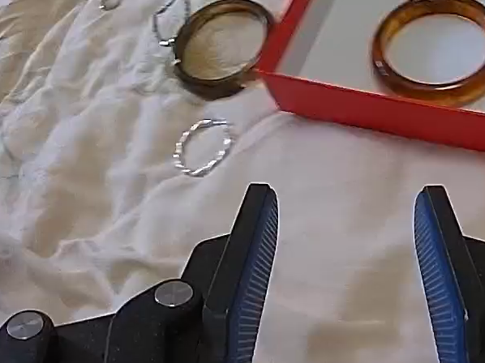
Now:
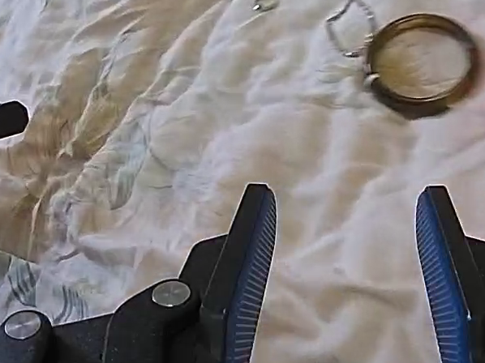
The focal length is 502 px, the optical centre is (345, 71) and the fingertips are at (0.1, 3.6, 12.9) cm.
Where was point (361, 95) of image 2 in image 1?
[167, 81]
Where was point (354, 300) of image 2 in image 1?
[138, 273]
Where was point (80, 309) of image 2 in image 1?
out of view
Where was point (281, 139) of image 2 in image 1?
[100, 127]
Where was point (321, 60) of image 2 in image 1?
[144, 51]
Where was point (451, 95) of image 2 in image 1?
[244, 75]
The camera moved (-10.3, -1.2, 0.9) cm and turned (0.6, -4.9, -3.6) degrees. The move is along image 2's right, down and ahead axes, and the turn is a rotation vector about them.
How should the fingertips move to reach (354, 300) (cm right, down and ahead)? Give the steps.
Same point in image 1: (138, 273)
Lens distortion: too large to triangulate
Depth by eye ≈ 23.7 cm
Right of the camera ≈ 0.5 cm
Down from the camera ≈ 11.7 cm
From the fingertips = (right, down, depth) - fingertips = (0.5, 11.7, 23.7) - (0.1, 3.6, 12.9) = (0.4, 8.1, 10.8) cm
Between the fingers? no
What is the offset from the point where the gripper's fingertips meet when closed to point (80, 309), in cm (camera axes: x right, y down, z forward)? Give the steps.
Same point in image 1: out of view, so can't triangulate
Depth by eye ≈ 26.0 cm
Right of the camera ≈ -16.8 cm
Down from the camera ≈ 15.2 cm
From the fingertips = (right, down, depth) - fingertips = (-16.8, 15.2, 26.0) - (0.1, 3.6, 12.9) = (-16.9, 11.6, 13.1) cm
Between the fingers? no
